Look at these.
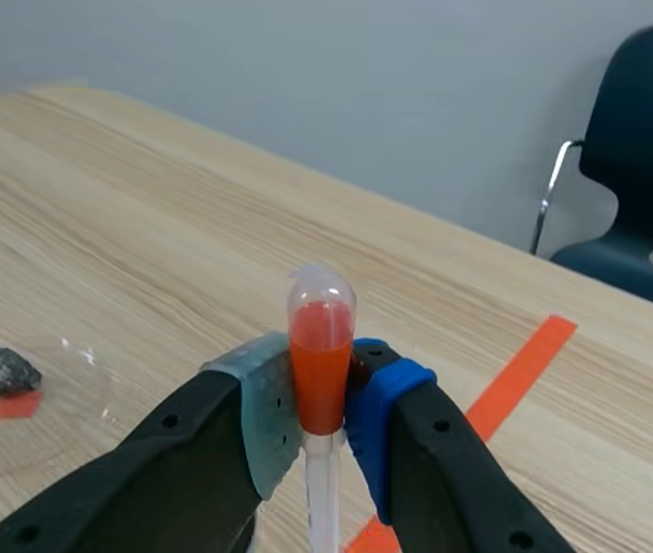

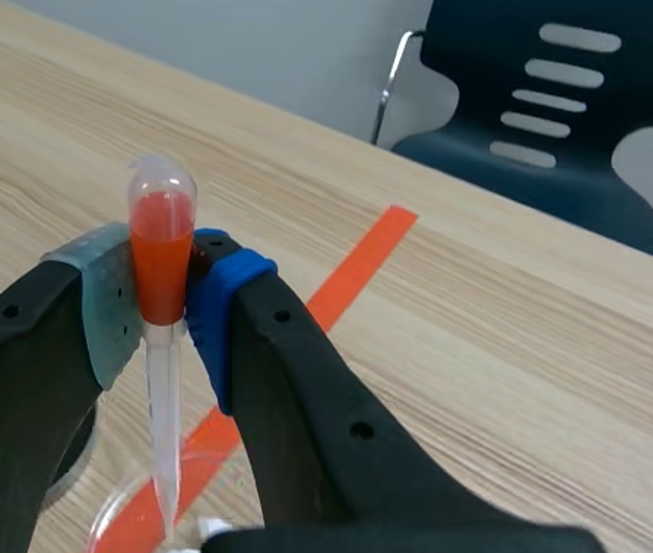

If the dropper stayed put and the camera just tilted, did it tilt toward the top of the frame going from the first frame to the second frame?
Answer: no
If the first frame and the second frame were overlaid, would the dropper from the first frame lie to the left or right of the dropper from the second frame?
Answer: right
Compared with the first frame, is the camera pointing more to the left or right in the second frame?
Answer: right
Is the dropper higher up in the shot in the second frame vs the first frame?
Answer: yes
